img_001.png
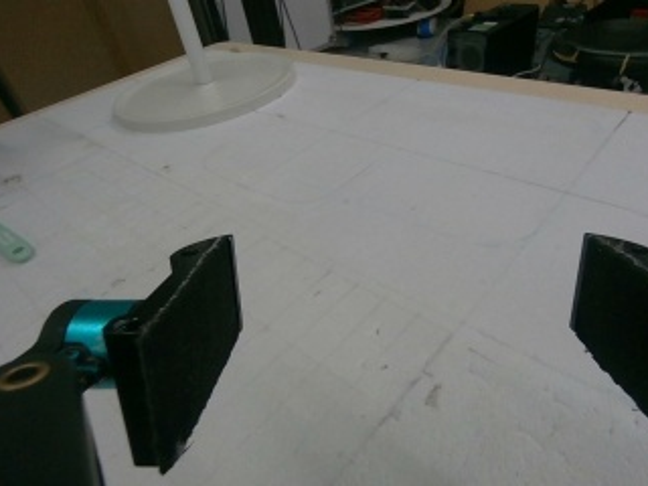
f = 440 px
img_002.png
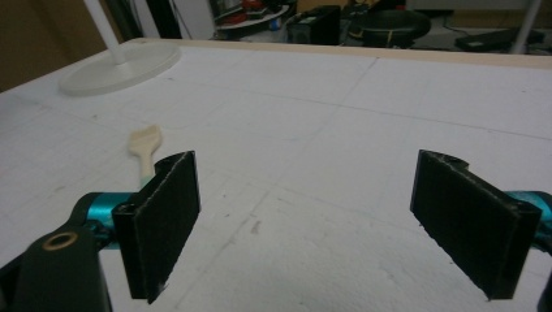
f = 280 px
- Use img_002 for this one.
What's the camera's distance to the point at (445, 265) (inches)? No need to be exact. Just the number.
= 6
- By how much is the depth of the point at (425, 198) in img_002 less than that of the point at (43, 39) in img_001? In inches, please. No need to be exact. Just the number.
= 52
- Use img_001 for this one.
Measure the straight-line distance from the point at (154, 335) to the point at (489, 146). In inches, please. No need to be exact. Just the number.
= 12
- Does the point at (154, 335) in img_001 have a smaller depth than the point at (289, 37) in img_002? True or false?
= True
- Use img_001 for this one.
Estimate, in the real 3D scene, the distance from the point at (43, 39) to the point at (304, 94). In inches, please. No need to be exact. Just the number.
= 53
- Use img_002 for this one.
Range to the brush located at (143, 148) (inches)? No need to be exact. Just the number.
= 11
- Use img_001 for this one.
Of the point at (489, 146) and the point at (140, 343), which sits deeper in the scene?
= point at (489, 146)
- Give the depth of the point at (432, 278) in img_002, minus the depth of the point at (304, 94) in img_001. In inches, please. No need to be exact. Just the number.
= -13
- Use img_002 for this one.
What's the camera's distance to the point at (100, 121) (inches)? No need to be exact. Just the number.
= 14
